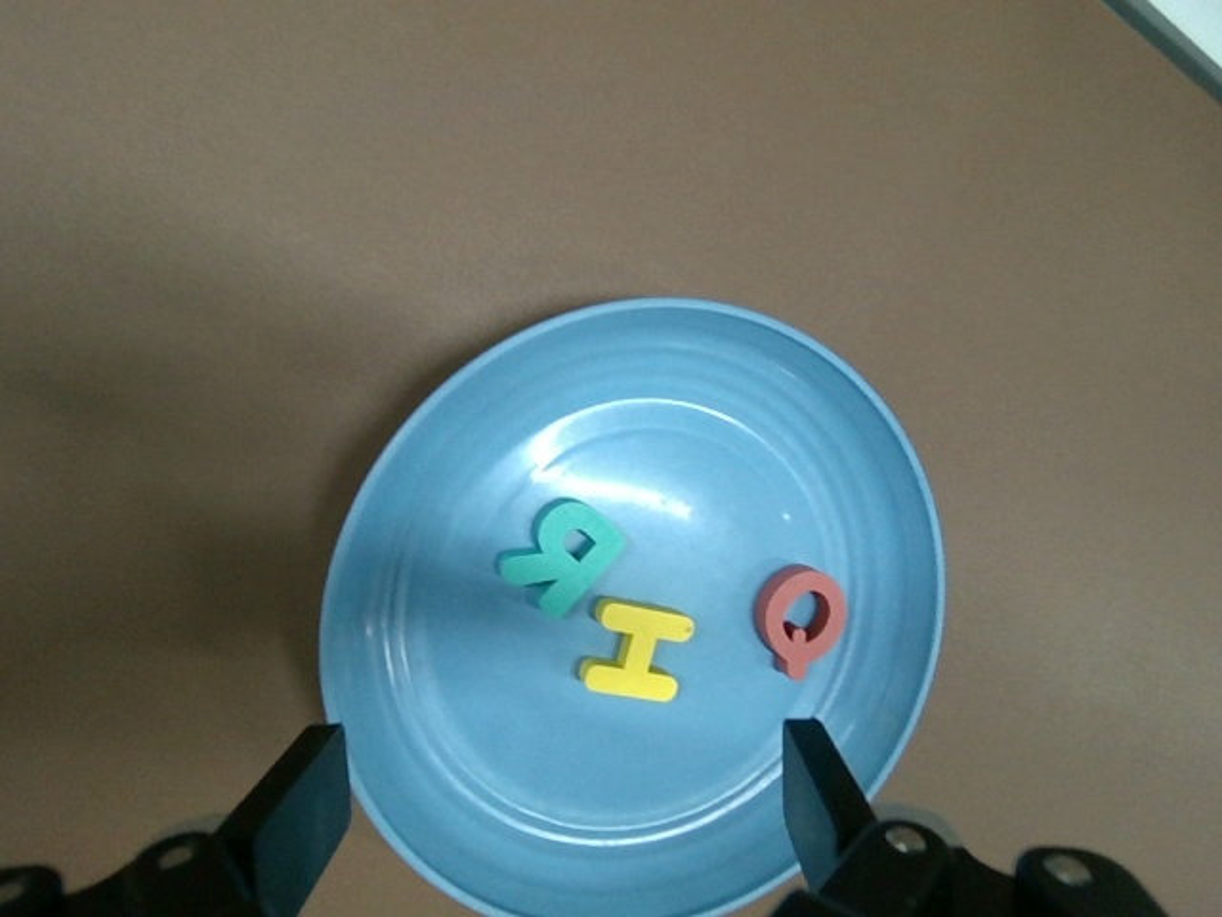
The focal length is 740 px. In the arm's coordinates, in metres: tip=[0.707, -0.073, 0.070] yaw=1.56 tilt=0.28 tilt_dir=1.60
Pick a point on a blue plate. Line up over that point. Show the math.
Blue plate: at (631, 480)
Where the gripper would land: (517, 632)
Error right in the image: about 0.038 m
Error up in the image: about 0.046 m
Image right, in the arm's axes = (cos(yaw), sin(yaw)) = (cos(1.56), sin(1.56)) = (0.011, 1.000)
Image up, in the arm's axes = (-sin(yaw), cos(yaw)) = (-1.000, 0.011)
Move = error right * image right + error up * image up = 0.038 * (0.011, 1.000) + 0.046 * (-1.000, 0.011) = (-0.046, 0.039) m
Goal = tip + move = (0.707, -0.073) + (-0.046, 0.039) = (0.661, -0.034) m
Distance to move = sqrt((-0.046)^2 + 0.039^2) = 0.060 m
Lined up before the move (within 0.02 m)? 0.060 >= 0.02, so no
